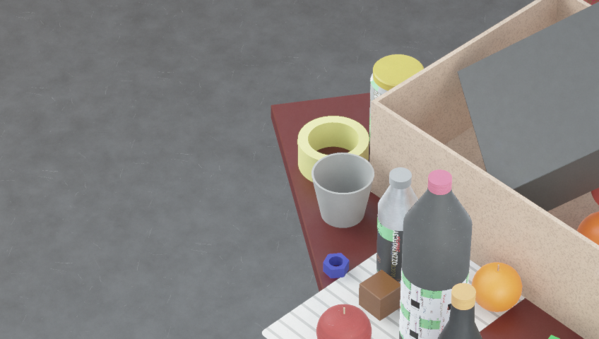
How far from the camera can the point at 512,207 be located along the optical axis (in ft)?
8.700

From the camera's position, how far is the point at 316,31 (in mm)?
4438

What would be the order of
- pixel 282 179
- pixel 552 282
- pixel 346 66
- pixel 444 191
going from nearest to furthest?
pixel 444 191 → pixel 552 282 → pixel 282 179 → pixel 346 66

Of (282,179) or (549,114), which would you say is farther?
(282,179)

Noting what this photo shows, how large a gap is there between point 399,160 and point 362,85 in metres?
1.500

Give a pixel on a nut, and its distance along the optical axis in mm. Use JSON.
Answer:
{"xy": [334, 261], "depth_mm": 2775}

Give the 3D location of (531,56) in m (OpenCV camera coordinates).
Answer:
(0.331, -0.162, 2.801)

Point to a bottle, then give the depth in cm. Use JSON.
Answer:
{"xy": [433, 258], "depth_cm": 248.2}

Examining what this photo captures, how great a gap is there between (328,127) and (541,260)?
0.446m

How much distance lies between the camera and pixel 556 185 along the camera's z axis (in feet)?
8.852

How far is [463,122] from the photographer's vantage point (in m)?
2.977

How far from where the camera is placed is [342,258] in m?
2.765

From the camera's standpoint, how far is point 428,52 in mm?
4377

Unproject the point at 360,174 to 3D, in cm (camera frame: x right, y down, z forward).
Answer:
(8.9, 0.7, 284.7)

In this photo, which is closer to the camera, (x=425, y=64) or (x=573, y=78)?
(x=573, y=78)

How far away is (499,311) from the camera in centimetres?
269.0

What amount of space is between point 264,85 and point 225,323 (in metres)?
0.726

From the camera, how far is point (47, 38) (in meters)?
4.427

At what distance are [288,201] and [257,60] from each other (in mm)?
472
